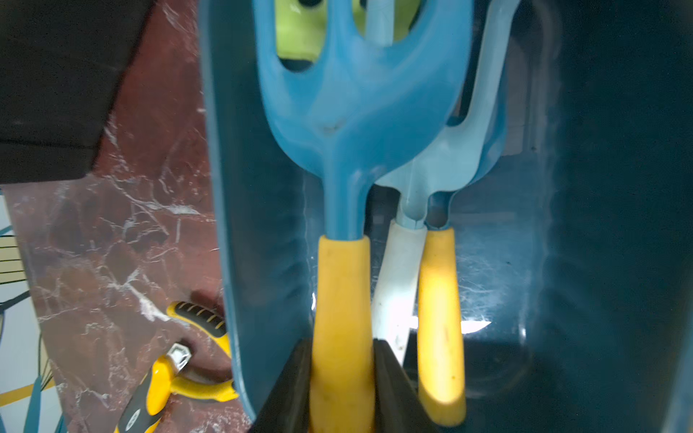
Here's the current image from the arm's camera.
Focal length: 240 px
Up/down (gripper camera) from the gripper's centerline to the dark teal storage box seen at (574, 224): up
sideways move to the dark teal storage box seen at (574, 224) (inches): right 4.2
